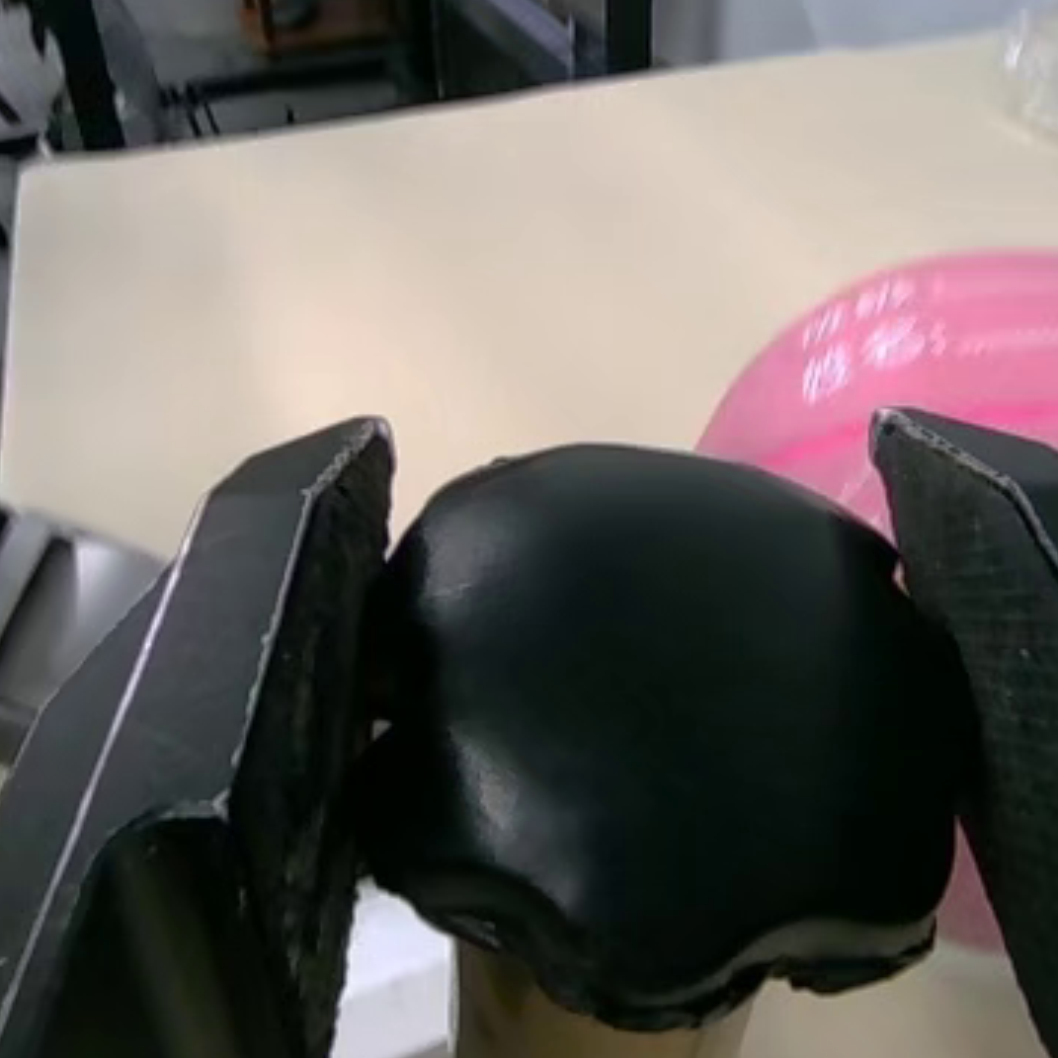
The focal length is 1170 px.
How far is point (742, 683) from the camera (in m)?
0.07
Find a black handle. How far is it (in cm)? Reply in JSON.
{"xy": [653, 715], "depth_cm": 7.2}
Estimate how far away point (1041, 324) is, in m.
0.26
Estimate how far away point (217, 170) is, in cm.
73.7
